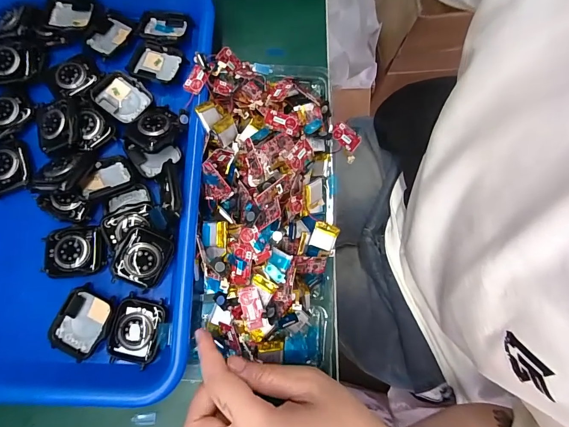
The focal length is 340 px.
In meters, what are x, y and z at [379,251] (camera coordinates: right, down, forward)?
(0.116, 0.046, 0.429)

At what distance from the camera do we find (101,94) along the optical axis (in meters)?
0.275

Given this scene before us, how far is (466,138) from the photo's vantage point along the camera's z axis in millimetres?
262

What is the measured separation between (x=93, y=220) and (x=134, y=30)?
0.564 ft

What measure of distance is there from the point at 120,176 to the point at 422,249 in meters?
0.277

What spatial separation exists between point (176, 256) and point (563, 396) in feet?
0.792

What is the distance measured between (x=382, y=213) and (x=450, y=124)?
7.01 inches

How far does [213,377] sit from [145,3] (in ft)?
1.008

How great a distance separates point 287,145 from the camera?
0.272m

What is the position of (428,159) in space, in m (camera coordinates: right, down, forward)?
(0.127, -0.048, 0.307)

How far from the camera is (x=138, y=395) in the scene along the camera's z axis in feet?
0.717

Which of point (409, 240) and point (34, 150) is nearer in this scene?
point (34, 150)

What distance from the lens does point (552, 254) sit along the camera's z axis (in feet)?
0.645

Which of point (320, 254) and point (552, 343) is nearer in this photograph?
point (552, 343)

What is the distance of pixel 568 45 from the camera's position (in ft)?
0.631

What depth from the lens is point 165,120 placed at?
26.8 cm

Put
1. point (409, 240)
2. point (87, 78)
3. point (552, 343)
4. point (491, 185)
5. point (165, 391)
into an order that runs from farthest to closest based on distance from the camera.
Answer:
point (409, 240) > point (87, 78) > point (491, 185) > point (165, 391) > point (552, 343)

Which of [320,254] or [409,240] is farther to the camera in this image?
[409,240]

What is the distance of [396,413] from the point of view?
0.751 metres

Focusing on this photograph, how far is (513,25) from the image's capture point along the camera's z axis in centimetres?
21.7

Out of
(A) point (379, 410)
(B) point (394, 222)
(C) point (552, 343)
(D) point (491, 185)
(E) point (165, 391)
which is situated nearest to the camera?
(C) point (552, 343)

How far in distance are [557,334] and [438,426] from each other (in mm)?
129

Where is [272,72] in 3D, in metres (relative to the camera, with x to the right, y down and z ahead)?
(-0.011, -0.127, 0.304)
